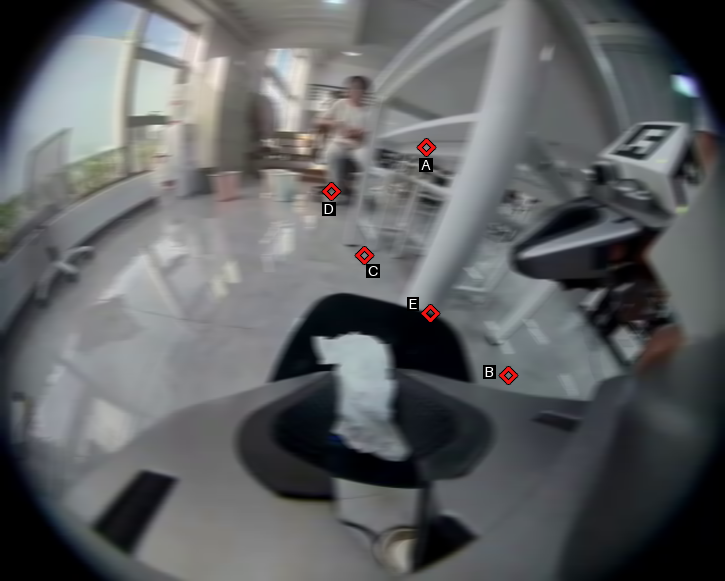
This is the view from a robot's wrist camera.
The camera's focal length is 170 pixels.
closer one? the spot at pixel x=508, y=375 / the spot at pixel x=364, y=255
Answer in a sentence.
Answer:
It's the spot at pixel x=508, y=375.
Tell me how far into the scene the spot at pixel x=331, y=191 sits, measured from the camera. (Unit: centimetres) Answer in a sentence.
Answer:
I'd say 151.6 cm.
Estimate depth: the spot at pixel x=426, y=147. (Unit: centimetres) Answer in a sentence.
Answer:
The depth is 45.2 cm.
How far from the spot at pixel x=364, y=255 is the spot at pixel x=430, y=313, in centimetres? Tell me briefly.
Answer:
67.0 cm or so.
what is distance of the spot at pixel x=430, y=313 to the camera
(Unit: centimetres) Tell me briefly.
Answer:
About 28.2 cm from the camera.
